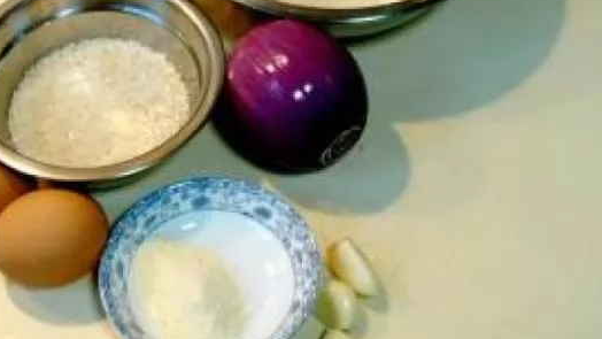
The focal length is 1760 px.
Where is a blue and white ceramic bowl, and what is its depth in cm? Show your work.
Position in the image: (239, 248)
Opposite edges: (99, 283), (319, 255)
Size in pixels = sqrt((319 - 99)^2 + (283 - 255)^2) = 222 px
Actual size ≈ 11.3 cm
Depth = focal length * actual size / size in pixels = 1760 * 11.3 / 222 = 89.6 cm
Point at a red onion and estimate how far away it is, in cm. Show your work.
Position in the image: (292, 98)
Opposite edges: (252, 29), (329, 164)
Size in pixels = sqrt((329 - 252)^2 + (164 - 29)^2) = 155 px
Actual size ≈ 8.2 cm
Depth = focal length * actual size / size in pixels = 1760 * 8.2 / 155 = 93.1 cm
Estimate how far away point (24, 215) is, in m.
0.873
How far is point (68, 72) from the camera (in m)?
0.976
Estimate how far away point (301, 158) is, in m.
0.923
